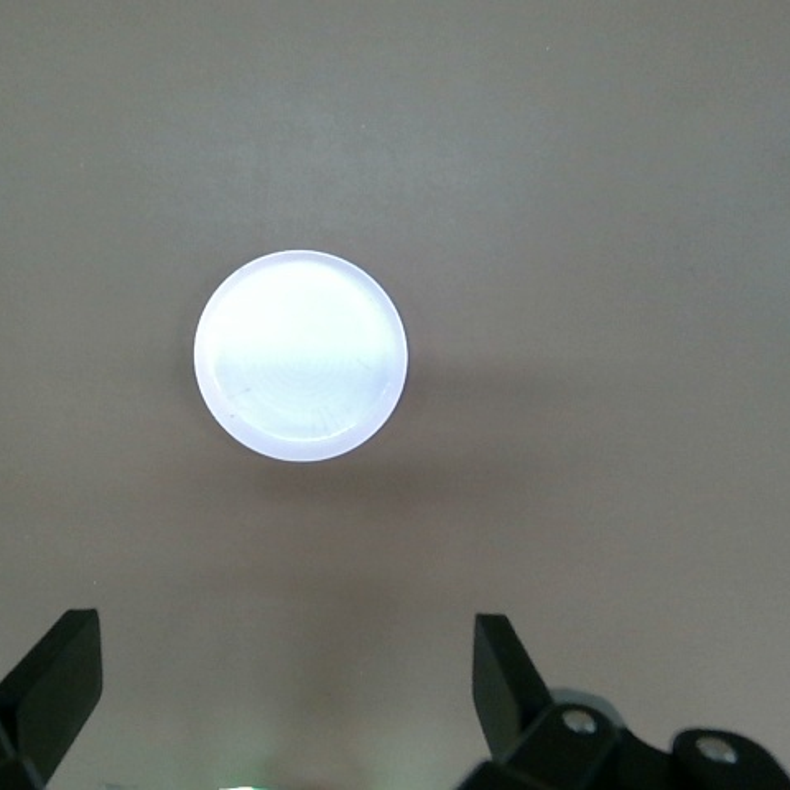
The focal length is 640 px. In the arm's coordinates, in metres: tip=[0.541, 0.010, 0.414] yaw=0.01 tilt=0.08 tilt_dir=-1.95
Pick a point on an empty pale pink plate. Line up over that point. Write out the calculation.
Empty pale pink plate: pixel (302, 356)
Spot straight below the gripper: (331, 377)
Offset right in the image ≈ -0.026 m
Offset up in the image ≈ 0.019 m
Image right, in the arm's axes = (cos(yaw), sin(yaw)) = (cos(0.01), sin(0.01)) = (1.000, 0.010)
Image up, in the arm's axes = (-sin(yaw), cos(yaw)) = (-0.010, 1.000)
Move = offset right * image right + offset up * image up = -0.026 * (1.000, 0.010) + 0.019 * (-0.010, 1.000) = (-0.026, 0.019) m
New position = tip + move = (0.541, 0.010) + (-0.026, 0.019) = (0.515, 0.029) m
Length of the move = sqrt((-0.026)^2 + 0.019^2) = 0.032 m
Lined up to begin with (within 0.02 m)? 0.032 >= 0.02, so no
